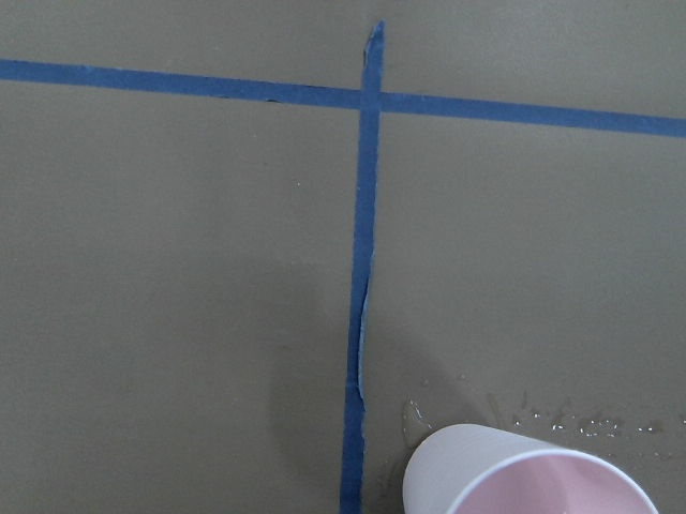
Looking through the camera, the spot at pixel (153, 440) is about 222 mm away.
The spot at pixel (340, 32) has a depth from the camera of 248 mm.
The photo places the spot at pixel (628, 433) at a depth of 240 mm.
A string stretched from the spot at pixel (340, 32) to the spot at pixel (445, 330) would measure 155 mm.
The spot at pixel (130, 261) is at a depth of 228 mm.
